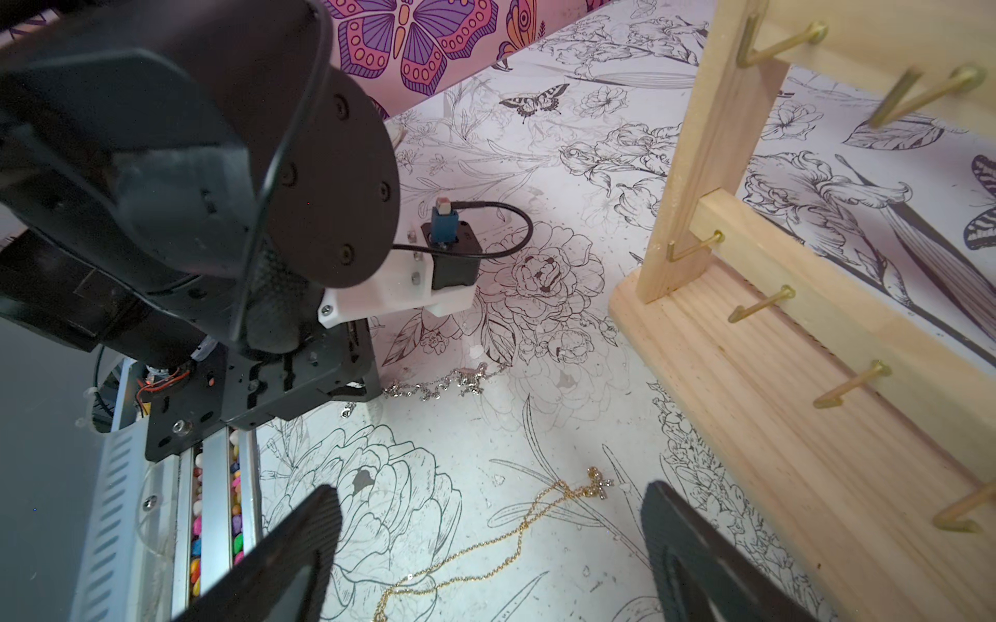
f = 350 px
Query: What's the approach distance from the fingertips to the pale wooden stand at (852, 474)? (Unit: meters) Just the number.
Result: 0.061
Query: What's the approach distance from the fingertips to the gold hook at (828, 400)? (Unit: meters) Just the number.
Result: 0.057
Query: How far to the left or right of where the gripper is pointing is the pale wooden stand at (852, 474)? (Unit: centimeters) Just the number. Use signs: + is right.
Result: 18.2
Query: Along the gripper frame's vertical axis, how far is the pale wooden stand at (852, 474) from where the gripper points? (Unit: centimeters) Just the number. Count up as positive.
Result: -6.2
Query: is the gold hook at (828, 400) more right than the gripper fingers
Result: yes
